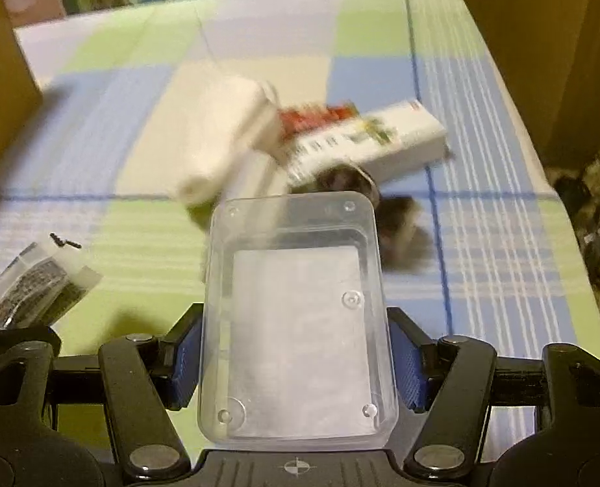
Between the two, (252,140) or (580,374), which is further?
(252,140)

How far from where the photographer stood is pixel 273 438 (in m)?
0.115

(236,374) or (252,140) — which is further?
(252,140)

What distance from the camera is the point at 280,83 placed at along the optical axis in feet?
1.314

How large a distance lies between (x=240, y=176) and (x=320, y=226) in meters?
0.109

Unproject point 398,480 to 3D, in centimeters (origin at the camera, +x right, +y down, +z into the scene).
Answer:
(1.3, 3.1, 5.6)

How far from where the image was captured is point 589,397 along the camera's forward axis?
0.075 meters

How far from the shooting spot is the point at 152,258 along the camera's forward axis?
29.6cm

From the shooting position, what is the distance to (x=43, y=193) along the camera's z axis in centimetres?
34.2

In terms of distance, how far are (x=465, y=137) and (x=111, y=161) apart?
272 mm

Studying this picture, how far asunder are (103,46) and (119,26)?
0.048 metres

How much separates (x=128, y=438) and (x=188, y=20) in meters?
0.526

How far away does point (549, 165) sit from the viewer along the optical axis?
34.51 inches

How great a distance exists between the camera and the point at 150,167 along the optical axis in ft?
1.141

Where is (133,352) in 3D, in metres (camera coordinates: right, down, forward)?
(-0.033, 0.022, 0.092)

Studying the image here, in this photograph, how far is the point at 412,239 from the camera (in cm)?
29.0

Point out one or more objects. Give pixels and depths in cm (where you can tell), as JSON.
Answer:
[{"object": "clear plastic tray", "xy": [294, 310]}, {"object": "printed carton", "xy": [368, 141], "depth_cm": 30.5}]

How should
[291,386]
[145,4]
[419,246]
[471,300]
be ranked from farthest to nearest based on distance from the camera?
[145,4]
[419,246]
[471,300]
[291,386]
